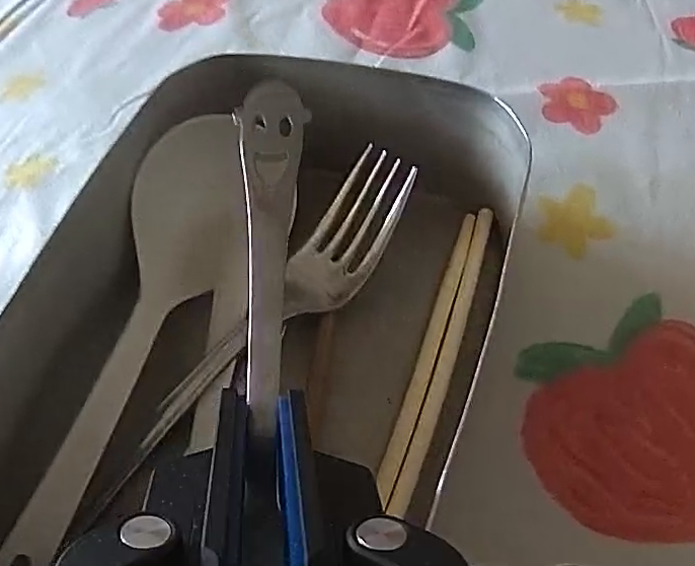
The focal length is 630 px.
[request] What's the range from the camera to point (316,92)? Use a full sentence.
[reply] Seen from the camera, point (316,92) lies at a depth of 20.4 centimeters.
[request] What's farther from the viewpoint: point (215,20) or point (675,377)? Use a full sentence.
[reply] Between point (215,20) and point (675,377), the one lying at greater depth is point (215,20).
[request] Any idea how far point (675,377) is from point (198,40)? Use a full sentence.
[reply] Measured point to point, point (675,377) and point (198,40) are 26.9 centimeters apart.
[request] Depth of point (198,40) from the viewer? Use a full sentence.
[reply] Judging by eye, point (198,40) is 30.0 centimeters from the camera.
